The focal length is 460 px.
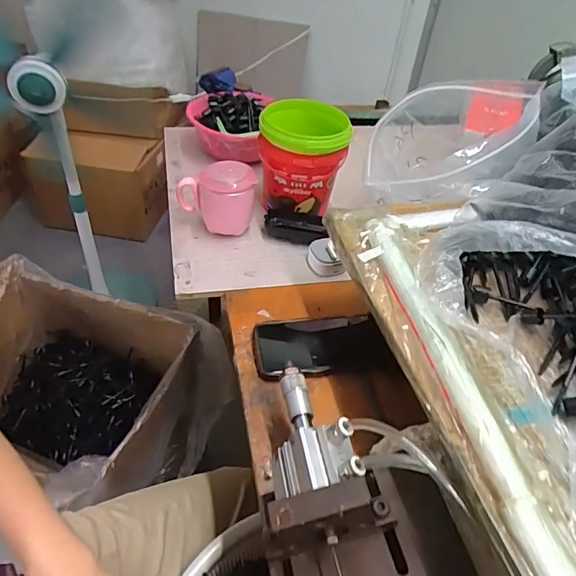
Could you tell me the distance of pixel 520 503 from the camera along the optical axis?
0.28 meters

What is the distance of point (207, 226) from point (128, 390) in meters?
0.55

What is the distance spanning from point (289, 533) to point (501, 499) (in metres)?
0.15

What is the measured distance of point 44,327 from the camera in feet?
3.60

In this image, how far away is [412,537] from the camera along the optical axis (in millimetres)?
364

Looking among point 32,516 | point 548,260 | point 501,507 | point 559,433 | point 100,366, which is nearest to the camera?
point 501,507

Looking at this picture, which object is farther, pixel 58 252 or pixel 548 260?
pixel 58 252

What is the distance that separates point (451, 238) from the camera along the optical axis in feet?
1.42

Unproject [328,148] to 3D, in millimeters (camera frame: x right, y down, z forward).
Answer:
(56, -195, 640)

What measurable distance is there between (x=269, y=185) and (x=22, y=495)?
19.49 inches

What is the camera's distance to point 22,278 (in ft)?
3.37

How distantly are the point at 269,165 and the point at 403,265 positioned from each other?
1.031 feet

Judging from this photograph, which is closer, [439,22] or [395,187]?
[395,187]

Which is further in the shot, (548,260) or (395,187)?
(395,187)

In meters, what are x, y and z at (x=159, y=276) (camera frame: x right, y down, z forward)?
(-0.498, -0.045, 1.799)

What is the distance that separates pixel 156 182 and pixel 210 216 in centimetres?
113.1

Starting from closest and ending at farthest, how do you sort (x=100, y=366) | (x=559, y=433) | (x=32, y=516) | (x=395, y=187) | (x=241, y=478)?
(x=559, y=433) < (x=32, y=516) < (x=395, y=187) < (x=241, y=478) < (x=100, y=366)

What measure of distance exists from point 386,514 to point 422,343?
5.28 inches

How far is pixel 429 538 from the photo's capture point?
0.36m

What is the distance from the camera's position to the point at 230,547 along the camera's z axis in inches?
22.21

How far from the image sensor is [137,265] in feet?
5.87

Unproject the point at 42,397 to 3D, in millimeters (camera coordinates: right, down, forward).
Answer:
(-558, 247, 1061)

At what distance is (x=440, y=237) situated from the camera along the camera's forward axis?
1.432 ft
